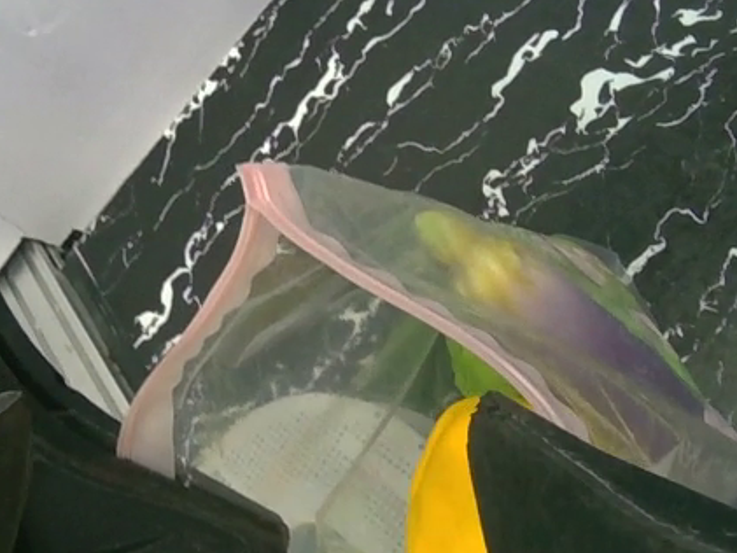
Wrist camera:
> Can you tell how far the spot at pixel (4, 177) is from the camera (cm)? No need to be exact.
60 centimetres
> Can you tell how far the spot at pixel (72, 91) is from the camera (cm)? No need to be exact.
59 centimetres
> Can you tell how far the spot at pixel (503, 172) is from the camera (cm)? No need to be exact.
49 centimetres
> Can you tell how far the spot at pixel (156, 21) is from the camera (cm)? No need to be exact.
59 centimetres
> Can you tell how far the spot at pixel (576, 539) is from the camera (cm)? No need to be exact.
10 centimetres
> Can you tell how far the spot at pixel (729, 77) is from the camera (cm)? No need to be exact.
44 centimetres
